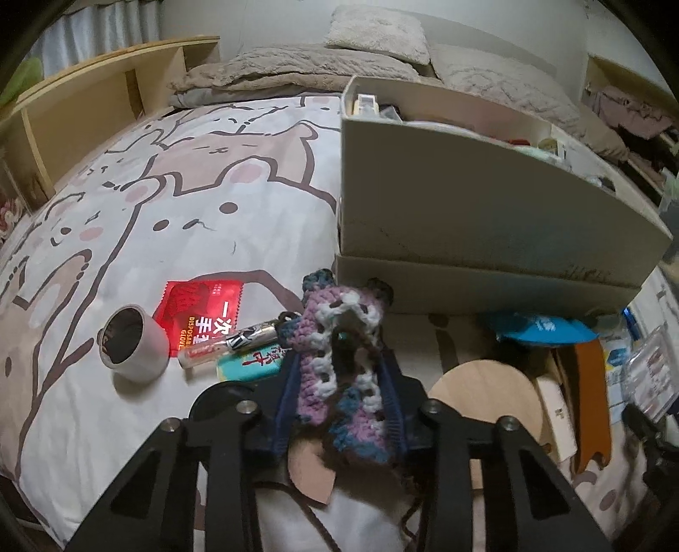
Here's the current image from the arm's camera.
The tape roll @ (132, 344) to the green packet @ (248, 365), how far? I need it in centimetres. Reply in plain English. About 7.7 cm apart.
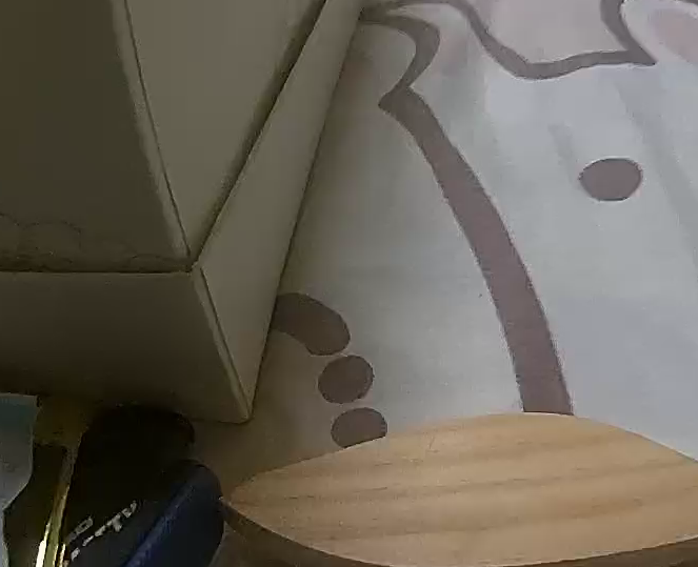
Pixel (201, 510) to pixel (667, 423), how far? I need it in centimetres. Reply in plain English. About 9.8 cm apart.
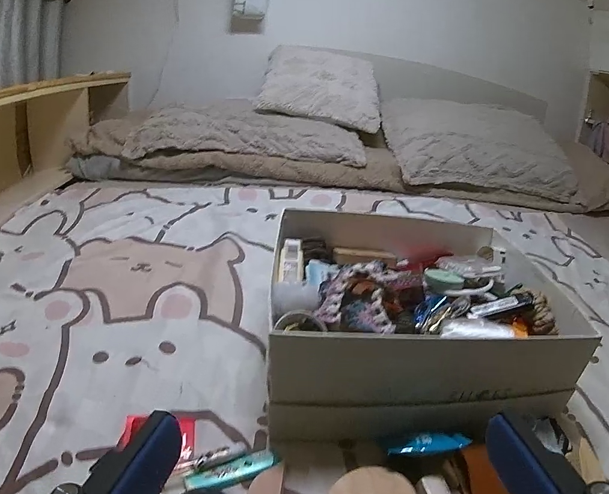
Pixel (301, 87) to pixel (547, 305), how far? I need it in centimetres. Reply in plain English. About 94.3 cm apart.
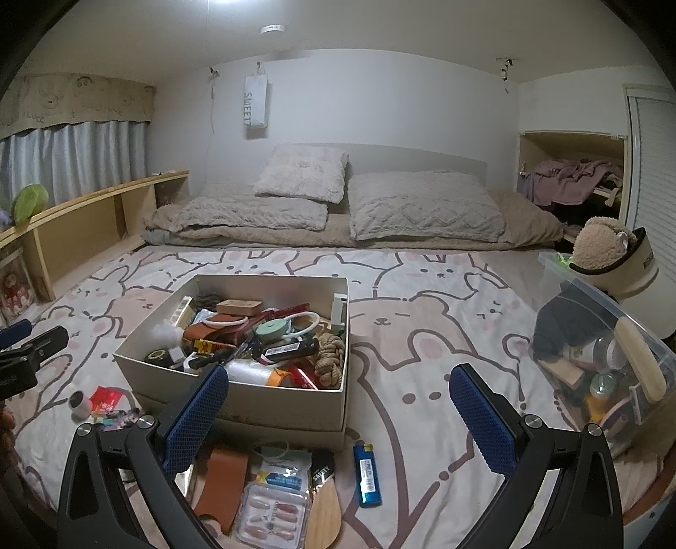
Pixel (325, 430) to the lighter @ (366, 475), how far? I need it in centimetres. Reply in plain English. About 7.3 cm apart.
